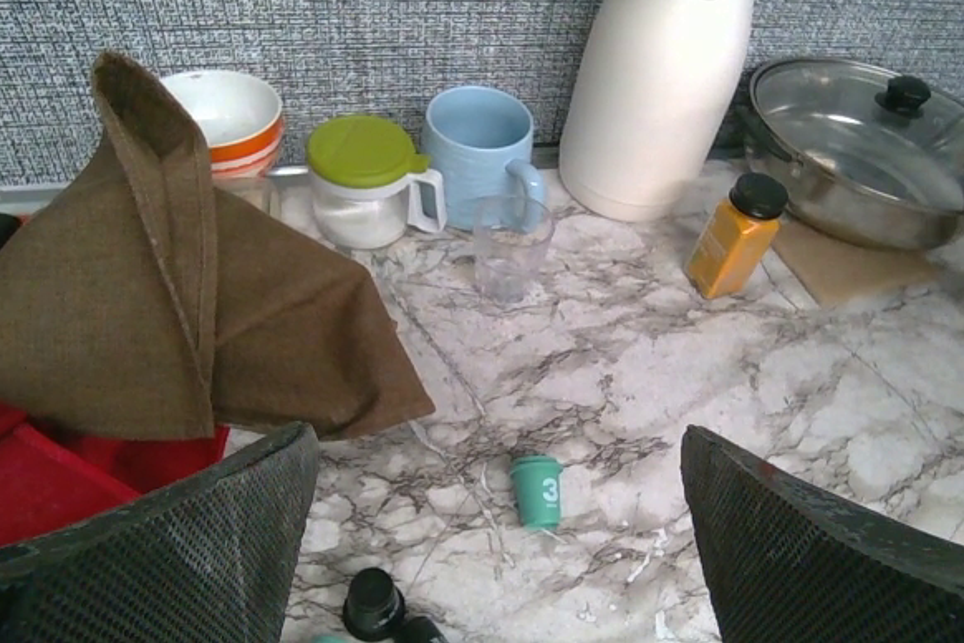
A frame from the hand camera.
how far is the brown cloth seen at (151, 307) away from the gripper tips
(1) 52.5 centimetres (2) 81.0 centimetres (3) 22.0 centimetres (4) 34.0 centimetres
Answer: 4
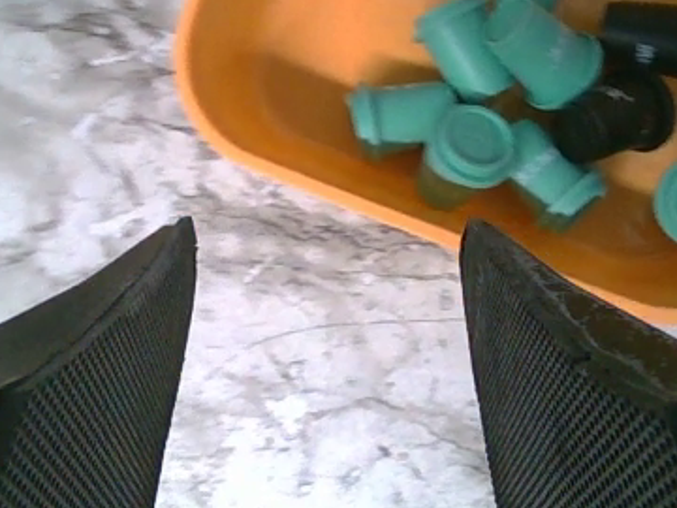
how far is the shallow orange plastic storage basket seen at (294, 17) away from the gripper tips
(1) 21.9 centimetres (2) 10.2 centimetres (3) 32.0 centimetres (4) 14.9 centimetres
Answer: 1
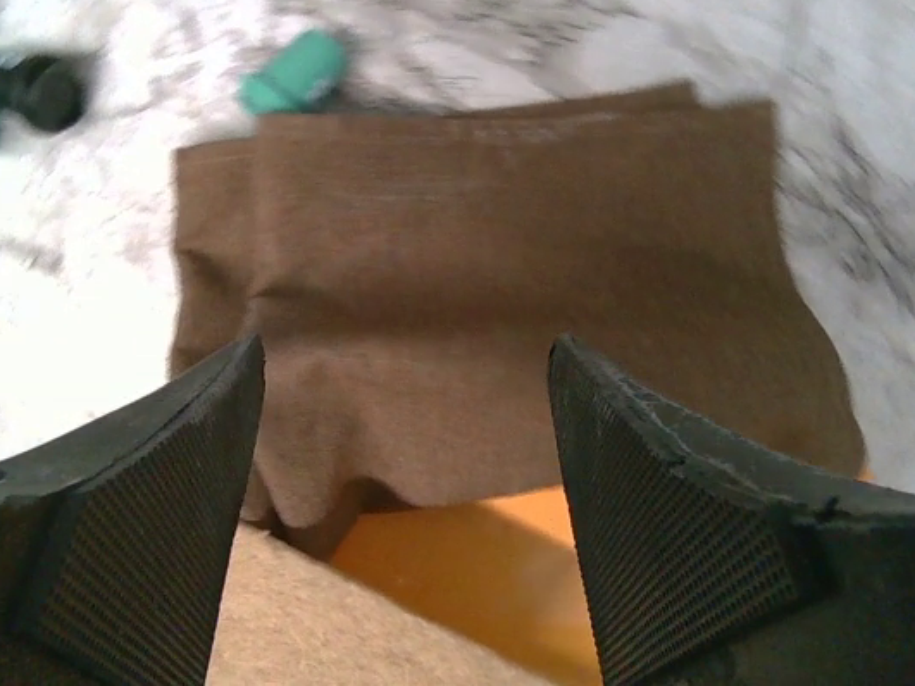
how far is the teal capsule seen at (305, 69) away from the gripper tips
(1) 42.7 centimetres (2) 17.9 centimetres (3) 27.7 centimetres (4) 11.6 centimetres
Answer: 2
